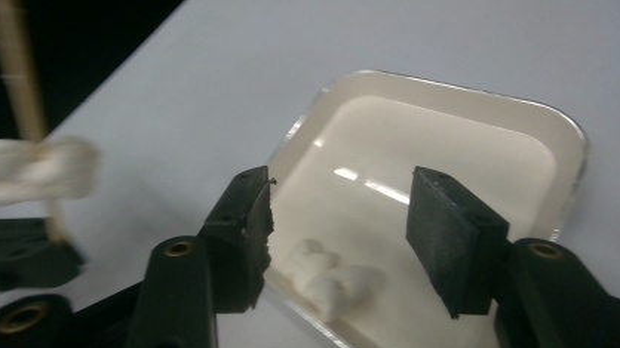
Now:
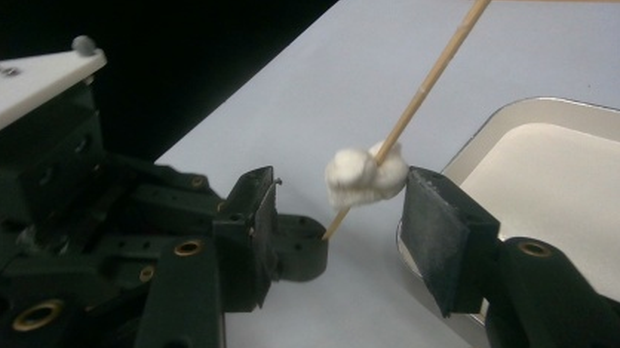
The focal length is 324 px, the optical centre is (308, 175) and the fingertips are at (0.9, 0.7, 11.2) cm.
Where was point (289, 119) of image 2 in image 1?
[150, 112]
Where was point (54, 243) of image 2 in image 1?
out of view
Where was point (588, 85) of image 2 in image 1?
[407, 56]
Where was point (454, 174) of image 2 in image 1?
[288, 157]
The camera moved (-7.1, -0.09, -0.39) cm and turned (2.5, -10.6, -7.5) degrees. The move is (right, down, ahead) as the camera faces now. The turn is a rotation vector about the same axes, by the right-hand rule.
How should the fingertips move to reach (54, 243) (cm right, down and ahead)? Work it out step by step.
Match in image 1: out of view, so can't triangulate
Depth by eye ≈ 11.8 cm
Right of the camera ≈ -9.4 cm
Down from the camera ≈ 2.5 cm
Offset = (right, down, depth) - fingertips = (-9.4, 2.5, 11.8) - (0.9, 0.7, 11.2) = (-10.3, 1.8, 0.6) cm
If I closed now, would that point be between the fingertips? no
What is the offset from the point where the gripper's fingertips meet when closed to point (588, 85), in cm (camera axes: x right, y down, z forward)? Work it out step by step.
Match in image 1: (407, 56)
Lens distortion: small
Without the rotation = (407, 56) rotated by (-2.5, 10.6, 7.5) degrees = (490, 82)
Parallax in x = 490 - 588 = -98 px
Pixels from centre = 490 - 308 = 182 px
Depth = (focal length * move right - pixels from centre * move ahead) / parallax = (324 * (-7.1) - 182 * (-0.39)) / (-98) = (-2300.4 - (-70.98)) / (-98) = -2229.42 / (-98) = 22.7 cm
Right of the camera ≈ 19.8 cm
Down from the camera ≈ -6.5 cm
Offset = (right, down, depth) - fingertips = (19.8, -6.5, 22.7) - (0.9, 0.7, 11.2) = (18.9, -7.2, 11.5) cm
If I closed now, would that point be between the fingertips? no
